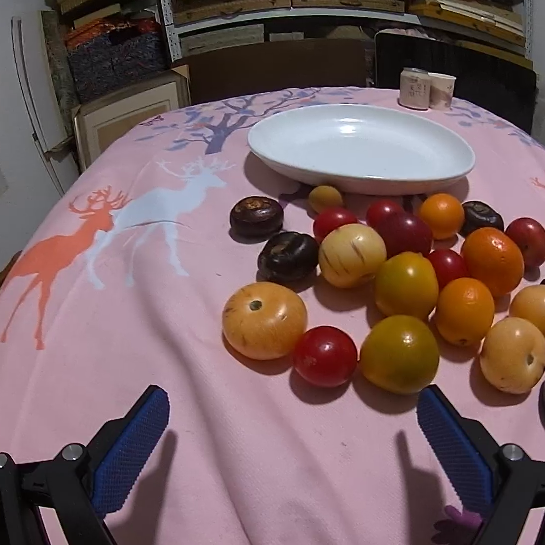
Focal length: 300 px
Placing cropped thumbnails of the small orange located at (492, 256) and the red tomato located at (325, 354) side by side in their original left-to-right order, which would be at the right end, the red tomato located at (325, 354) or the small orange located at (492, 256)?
The small orange.
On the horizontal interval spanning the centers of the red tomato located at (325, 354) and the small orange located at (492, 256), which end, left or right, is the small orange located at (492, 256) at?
Right.
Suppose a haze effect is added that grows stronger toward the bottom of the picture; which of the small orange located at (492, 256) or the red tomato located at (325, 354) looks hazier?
The red tomato.
